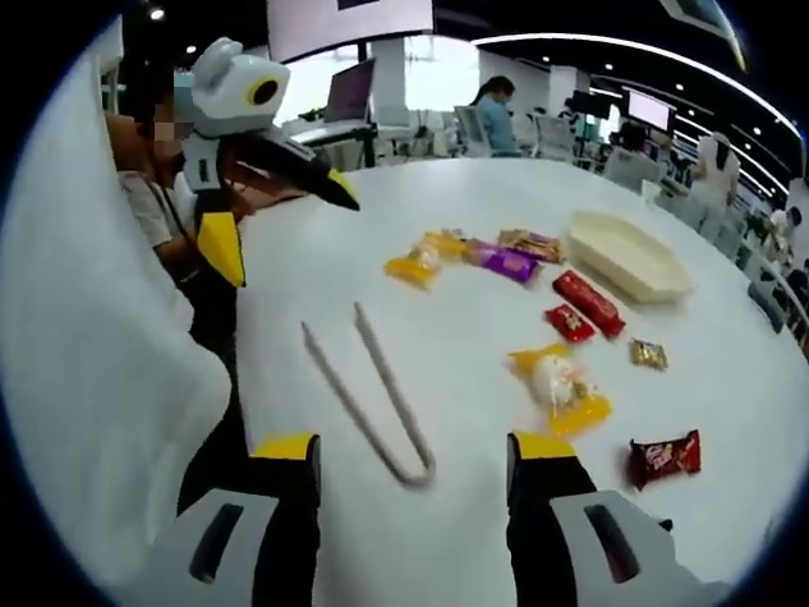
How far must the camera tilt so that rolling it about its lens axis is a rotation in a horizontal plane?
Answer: 49 deg
